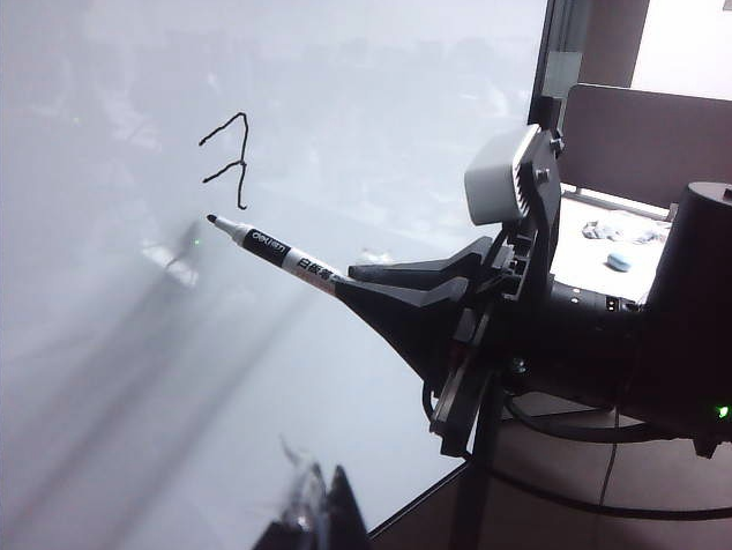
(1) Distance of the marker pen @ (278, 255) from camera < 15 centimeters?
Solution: No.
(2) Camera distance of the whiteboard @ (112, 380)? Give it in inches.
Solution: 12.8 inches.
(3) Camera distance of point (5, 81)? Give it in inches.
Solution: 9.5 inches.
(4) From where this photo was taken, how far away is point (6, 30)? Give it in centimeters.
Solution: 23.6 centimeters.
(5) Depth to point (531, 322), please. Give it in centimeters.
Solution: 24.6 centimeters.
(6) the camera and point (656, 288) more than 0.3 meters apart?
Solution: No.
